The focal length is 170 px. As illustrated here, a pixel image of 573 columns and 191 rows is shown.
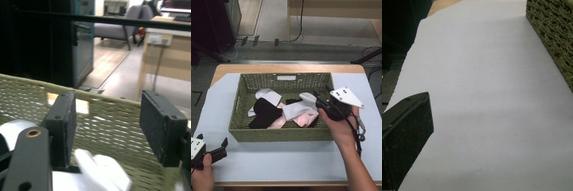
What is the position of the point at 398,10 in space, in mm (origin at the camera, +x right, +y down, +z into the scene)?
(-491, -533, 1142)

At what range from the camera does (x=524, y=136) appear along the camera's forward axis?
0.138 metres

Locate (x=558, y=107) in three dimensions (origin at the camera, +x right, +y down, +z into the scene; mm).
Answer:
(77, 11, 155)

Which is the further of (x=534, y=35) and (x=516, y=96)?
(x=534, y=35)

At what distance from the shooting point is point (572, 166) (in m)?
0.116

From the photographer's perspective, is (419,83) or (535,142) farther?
(419,83)

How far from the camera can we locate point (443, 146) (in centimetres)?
14.0

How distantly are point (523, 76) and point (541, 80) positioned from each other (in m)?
0.021

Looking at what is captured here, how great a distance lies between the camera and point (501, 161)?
0.125 m

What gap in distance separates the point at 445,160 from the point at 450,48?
0.531 ft

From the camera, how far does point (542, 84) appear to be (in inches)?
7.03

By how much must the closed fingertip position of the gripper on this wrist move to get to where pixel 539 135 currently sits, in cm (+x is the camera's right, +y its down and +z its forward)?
(2.6, 2.7, 2.6)

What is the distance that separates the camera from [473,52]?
235mm

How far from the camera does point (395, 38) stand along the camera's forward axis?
1.250 m

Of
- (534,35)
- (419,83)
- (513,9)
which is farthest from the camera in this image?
(513,9)

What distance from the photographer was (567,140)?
0.427 feet

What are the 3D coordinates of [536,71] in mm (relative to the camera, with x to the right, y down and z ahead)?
(70, -29, 195)

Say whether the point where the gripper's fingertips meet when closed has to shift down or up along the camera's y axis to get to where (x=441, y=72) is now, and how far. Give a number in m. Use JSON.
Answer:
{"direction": "up", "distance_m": 0.033}

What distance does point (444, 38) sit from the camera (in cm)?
27.0

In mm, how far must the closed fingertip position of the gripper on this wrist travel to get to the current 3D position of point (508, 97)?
61

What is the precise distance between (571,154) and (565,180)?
21mm

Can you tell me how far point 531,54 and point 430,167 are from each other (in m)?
0.175

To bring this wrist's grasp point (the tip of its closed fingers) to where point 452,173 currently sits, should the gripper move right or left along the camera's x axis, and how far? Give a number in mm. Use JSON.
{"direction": "left", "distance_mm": 42}

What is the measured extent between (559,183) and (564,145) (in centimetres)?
2.9

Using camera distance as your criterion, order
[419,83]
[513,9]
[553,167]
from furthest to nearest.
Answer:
[513,9] > [419,83] > [553,167]

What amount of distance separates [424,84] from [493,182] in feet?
0.417
